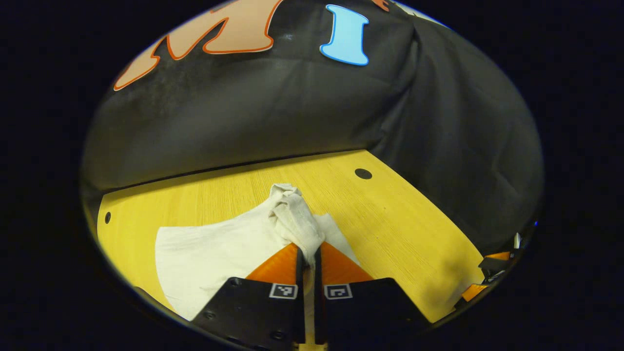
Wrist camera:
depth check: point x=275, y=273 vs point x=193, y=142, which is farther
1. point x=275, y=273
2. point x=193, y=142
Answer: 2. point x=193, y=142
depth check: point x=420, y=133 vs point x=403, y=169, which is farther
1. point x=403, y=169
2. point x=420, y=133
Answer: 1. point x=403, y=169
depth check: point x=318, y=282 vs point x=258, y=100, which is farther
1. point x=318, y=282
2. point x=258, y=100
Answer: 2. point x=258, y=100
